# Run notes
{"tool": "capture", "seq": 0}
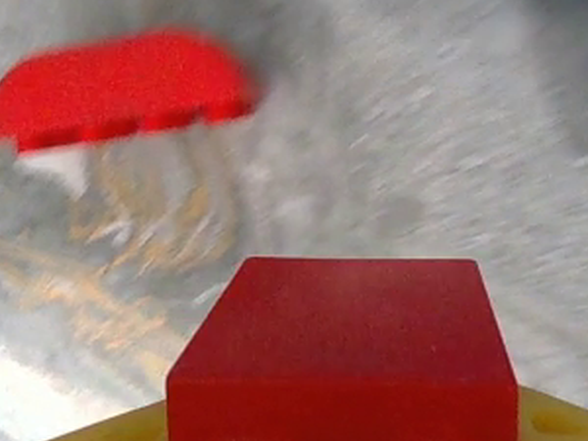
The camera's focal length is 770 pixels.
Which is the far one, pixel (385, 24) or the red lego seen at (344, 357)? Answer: pixel (385, 24)
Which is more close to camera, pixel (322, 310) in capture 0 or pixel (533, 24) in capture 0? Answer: pixel (322, 310) in capture 0
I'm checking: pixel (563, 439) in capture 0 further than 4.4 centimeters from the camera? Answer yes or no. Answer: yes
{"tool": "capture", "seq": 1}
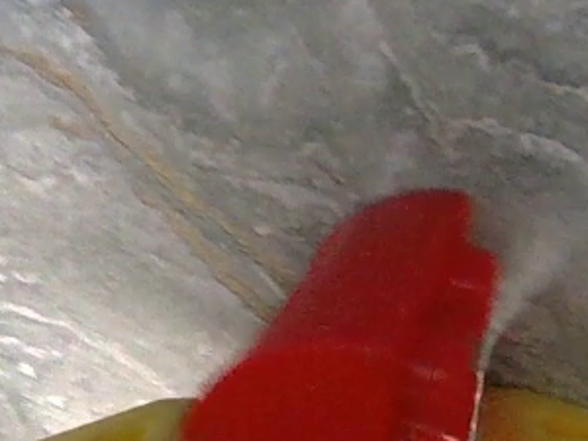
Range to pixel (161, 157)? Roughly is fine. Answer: 10 centimeters
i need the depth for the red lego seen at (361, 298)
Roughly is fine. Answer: 7 centimeters
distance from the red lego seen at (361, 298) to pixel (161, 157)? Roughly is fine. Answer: 4 centimeters
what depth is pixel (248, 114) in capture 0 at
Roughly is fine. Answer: 21 centimeters
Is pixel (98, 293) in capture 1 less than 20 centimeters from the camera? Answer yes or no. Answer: yes
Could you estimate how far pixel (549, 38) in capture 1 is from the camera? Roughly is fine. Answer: 7 centimeters
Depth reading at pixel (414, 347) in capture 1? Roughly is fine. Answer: 7 centimeters
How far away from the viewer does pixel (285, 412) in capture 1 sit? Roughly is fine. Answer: 7 centimeters
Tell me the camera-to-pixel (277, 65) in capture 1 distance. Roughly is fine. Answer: 9 centimeters
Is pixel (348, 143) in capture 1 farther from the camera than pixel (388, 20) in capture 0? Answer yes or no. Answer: no
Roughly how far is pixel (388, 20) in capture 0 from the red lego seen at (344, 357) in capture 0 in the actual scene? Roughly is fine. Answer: 15 centimeters
